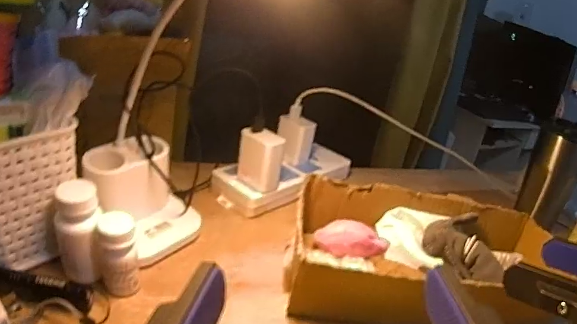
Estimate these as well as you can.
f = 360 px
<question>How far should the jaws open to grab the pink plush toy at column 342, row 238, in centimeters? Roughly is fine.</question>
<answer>The pink plush toy at column 342, row 238: about 3 cm.</answer>
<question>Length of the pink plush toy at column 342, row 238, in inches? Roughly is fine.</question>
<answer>My estimate is 2 in.</answer>
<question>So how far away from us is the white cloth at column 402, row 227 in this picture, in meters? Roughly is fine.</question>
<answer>Around 0.34 m.</answer>
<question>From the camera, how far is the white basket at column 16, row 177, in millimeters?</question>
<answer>The camera is 192 mm from the white basket at column 16, row 177.</answer>
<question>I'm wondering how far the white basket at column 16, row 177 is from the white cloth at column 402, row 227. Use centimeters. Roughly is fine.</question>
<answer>Around 33 cm, point to point.</answer>
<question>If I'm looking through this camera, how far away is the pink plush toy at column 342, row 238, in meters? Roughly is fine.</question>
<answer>It's about 0.29 m away.</answer>
